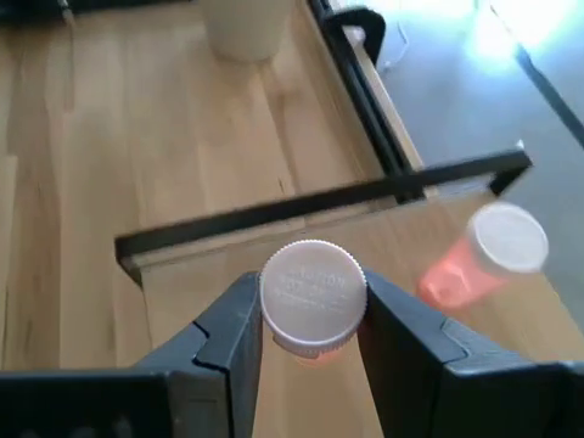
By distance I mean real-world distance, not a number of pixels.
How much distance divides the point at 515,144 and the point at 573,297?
24.44 inches

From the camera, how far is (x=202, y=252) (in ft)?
0.64

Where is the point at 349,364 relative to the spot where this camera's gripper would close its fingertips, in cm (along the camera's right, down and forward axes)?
(2.0, 4.7, 7.0)

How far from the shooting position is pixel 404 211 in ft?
0.72

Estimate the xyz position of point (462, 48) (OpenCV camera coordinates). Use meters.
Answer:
(0.783, -0.786, 1.837)

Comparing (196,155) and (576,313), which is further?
(576,313)

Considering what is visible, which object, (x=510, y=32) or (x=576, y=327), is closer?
(x=576, y=327)

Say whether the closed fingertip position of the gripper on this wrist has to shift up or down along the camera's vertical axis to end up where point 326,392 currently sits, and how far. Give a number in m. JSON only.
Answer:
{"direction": "down", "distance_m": 0.057}

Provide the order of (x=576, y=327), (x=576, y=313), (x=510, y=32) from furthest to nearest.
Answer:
(x=510, y=32), (x=576, y=313), (x=576, y=327)

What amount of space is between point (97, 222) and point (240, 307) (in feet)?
1.07

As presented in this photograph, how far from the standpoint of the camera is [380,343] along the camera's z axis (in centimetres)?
8.4

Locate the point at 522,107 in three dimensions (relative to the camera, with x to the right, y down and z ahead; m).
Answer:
(0.962, -0.466, 1.681)

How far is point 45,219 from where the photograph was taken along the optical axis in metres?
0.35

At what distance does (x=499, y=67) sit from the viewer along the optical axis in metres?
1.79

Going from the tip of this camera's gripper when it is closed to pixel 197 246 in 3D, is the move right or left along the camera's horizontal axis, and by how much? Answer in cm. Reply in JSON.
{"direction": "left", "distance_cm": 5.4}

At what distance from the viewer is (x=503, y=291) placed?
0.673 ft

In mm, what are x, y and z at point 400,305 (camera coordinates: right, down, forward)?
(23, 18, 83)

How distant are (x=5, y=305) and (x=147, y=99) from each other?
0.25 metres

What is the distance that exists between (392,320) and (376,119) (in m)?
0.38

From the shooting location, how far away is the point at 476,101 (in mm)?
1679

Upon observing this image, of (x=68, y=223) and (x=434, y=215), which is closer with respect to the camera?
(x=434, y=215)

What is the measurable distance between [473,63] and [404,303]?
201.2 cm

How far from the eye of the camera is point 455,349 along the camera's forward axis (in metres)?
0.07

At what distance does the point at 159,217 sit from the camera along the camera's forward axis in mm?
367

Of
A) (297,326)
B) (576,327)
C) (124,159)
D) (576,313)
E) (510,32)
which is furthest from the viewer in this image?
(510,32)

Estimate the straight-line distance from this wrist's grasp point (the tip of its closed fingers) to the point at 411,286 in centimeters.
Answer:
10.7

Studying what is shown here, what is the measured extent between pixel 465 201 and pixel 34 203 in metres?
0.37
